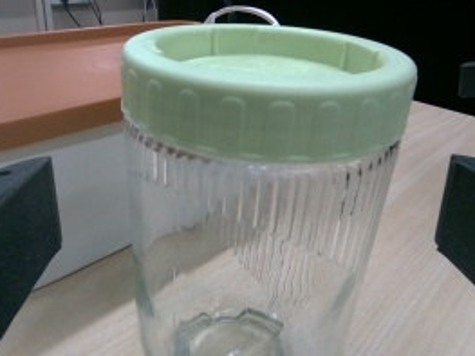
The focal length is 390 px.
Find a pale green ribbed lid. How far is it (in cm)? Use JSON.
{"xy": [260, 93], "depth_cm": 7.7}
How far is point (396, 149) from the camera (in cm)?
9.8
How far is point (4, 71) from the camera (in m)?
0.242
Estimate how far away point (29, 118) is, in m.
0.159
